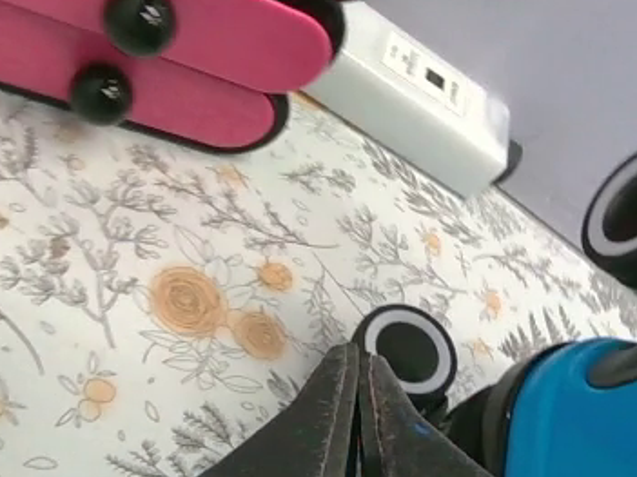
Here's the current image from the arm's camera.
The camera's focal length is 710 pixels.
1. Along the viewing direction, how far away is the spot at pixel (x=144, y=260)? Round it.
36 cm.
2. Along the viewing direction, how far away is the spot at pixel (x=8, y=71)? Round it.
35 cm.
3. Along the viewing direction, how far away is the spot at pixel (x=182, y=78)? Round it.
36 cm.
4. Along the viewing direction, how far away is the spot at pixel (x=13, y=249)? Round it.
32 cm.
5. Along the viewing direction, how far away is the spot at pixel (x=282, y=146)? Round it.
45 cm.
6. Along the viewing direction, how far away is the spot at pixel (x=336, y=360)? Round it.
14 cm.
